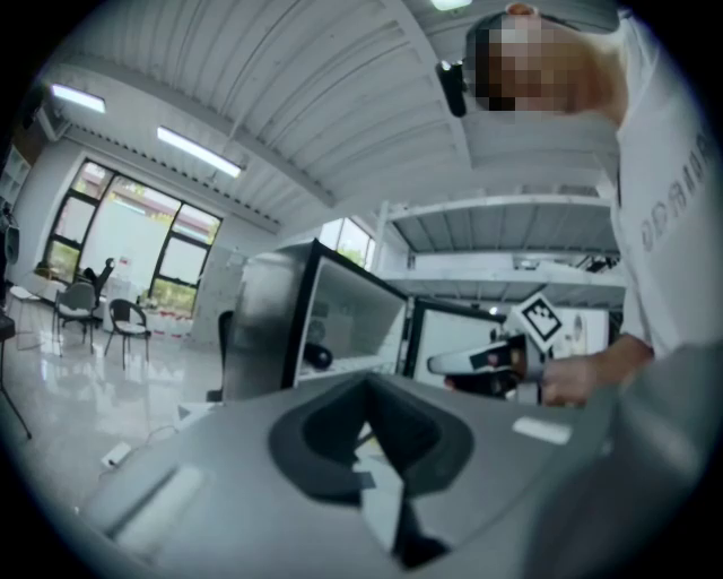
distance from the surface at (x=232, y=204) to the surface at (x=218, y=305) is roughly 6.6 feet
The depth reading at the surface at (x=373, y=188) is 6.8 feet.
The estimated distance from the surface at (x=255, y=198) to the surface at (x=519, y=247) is 12.6 feet.
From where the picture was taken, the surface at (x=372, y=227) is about 16.0 feet away.
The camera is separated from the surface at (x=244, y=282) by 1.3 feet.
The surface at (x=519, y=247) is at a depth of 3.4 feet.
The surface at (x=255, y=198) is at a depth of 8.7 feet.
